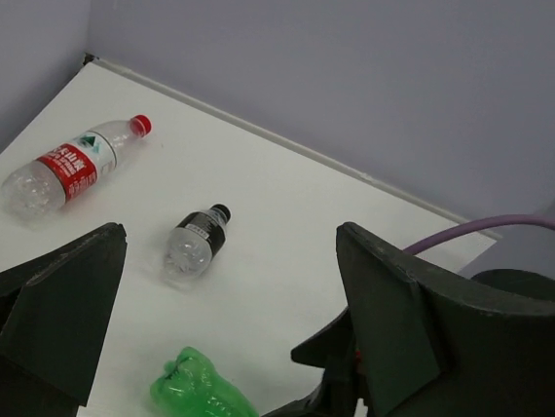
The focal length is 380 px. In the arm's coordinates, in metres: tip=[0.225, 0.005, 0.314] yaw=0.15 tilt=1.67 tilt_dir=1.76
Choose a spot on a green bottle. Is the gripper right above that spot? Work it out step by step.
Green bottle: at (190, 390)
Spot straight below the gripper: below the picture
Error right in the picture ≈ 0.056 m
Error up in the picture ≈ 0.021 m
Picture right, in the arm's axes = (cos(yaw), sin(yaw)) = (cos(0.15), sin(0.15)) = (0.989, 0.149)
Picture up, in the arm's axes = (-sin(yaw), cos(yaw)) = (-0.149, 0.989)
Move = error right * picture right + error up * picture up = 0.056 * (0.989, 0.149) + 0.021 * (-0.149, 0.989) = (0.052, 0.029) m
New position = tip + move = (0.225, 0.005) + (0.052, 0.029) = (0.277, 0.034) m
Distance to move = sqrt(0.052^2 + 0.029^2) = 0.060 m
Lined up (within 0.02 m)? 0.060 >= 0.02, so no
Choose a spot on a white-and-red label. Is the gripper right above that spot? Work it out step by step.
White-and-red label: at (84, 159)
Spot straight below the gripper: below the picture
Error right in the picture ≈ -0.105 m
Error up in the picture ≈ 0.260 m
Picture right, in the arm's axes = (cos(yaw), sin(yaw)) = (cos(0.15), sin(0.15)) = (0.989, 0.149)
Picture up, in the arm's axes = (-sin(yaw), cos(yaw)) = (-0.149, 0.989)
Move = error right * picture right + error up * picture up = -0.105 * (0.989, 0.149) + 0.260 * (-0.149, 0.989) = (-0.143, 0.241) m
New position = tip + move = (0.225, 0.005) + (-0.143, 0.241) = (0.082, 0.246) m
Distance to move = sqrt((-0.143)^2 + 0.241^2) = 0.280 m
Lined up (within 0.02 m)? 0.280 >= 0.02, so no
